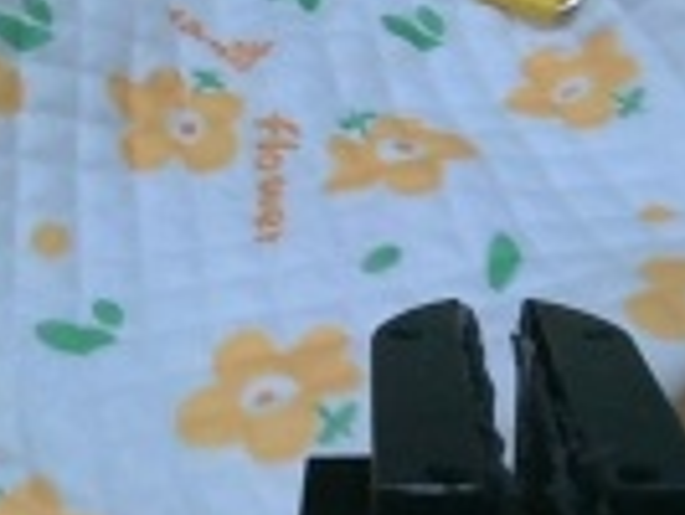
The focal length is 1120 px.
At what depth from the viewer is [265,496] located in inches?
6.45

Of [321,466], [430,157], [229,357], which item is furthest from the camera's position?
[430,157]

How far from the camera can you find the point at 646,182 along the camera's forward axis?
8.22 inches

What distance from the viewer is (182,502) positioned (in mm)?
166

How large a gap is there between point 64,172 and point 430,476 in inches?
6.43

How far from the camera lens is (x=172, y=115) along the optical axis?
0.761 ft

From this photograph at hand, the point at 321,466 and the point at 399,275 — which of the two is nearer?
the point at 321,466

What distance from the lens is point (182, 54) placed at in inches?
9.55

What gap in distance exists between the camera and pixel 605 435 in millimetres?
78

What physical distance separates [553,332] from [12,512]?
10.8 centimetres

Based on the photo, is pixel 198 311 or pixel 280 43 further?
pixel 280 43

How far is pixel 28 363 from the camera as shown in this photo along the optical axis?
0.192 m

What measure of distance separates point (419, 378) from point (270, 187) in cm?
13.1

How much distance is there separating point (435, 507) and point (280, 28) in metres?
0.186

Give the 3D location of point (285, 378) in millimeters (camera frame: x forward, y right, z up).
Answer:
(180, -9, -20)

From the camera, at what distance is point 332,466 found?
88 millimetres

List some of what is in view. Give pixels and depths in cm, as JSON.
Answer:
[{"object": "dress", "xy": [337, 95], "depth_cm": 23.0}]

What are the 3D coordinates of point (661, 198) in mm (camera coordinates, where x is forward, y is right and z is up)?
(205, 59, 11)
